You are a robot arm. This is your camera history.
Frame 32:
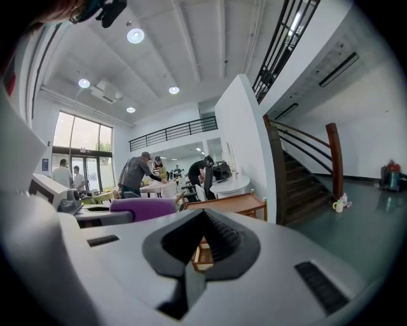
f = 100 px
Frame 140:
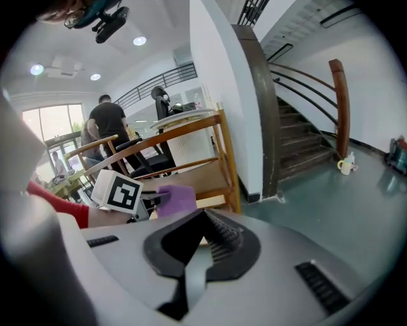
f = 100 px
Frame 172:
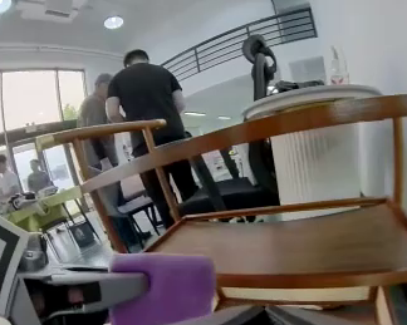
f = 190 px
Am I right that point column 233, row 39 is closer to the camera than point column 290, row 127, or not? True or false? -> False.
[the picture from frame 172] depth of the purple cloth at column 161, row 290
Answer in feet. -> 0.6
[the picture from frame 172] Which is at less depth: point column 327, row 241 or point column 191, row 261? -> point column 191, row 261
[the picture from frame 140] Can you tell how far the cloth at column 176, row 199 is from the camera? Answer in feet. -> 0.9
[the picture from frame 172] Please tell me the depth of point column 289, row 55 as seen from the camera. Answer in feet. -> 11.4
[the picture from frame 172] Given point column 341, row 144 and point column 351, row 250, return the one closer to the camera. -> point column 351, row 250
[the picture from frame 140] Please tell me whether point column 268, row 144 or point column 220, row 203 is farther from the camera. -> point column 220, row 203
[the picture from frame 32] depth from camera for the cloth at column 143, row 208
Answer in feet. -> 0.5
